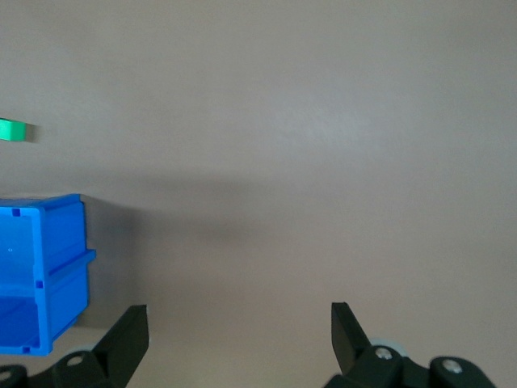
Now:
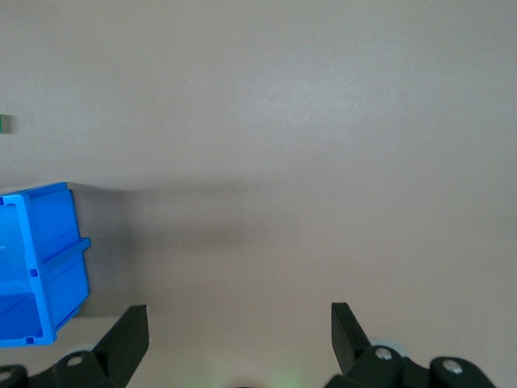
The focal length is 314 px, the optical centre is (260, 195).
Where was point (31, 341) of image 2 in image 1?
[27, 351]
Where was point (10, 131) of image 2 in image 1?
[33, 140]
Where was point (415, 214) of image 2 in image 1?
[417, 261]
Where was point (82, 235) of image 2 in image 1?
[89, 247]
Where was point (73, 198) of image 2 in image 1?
[84, 210]
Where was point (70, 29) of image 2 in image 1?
[103, 51]
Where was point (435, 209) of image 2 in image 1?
[436, 259]
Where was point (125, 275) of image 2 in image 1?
[126, 290]
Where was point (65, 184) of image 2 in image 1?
[79, 196]
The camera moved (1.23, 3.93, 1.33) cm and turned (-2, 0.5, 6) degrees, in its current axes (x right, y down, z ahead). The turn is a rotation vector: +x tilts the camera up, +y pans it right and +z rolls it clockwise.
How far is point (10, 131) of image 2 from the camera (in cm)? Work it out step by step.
Match in image 1: (33, 140)
Lens distortion: small
With the camera's turn undone = (33, 140) rotated by (2, -0.5, -6) degrees = (22, 153)
Parallax in y = 153 - 131 = 22 px
Pixels from centre = 153 - 195 = -42 px
Depth = (focal length × move down - pixels from centre × move ahead) / parallax = (314 × 3.93 - (-42) × 1.33) / 22 = (1234.02 - (-55.86)) / 22 = 1289.88 / 22 = 58.6 cm
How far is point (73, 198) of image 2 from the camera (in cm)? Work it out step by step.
Match in image 1: (84, 210)
Lens distortion: small
With the camera's turn undone = (84, 210) rotated by (2, -0.5, -6) degrees = (83, 218)
Parallax in y = 218 - 198 = 20 px
Pixels from centre = 218 - 195 = 23 px
Depth = (focal length × move down - pixels from centre × move ahead) / parallax = (314 × 3.93 - 23 × 1.33) / 20 = (1234.02 - 30.59) / 20 = 1203.43 / 20 = 60.2 cm
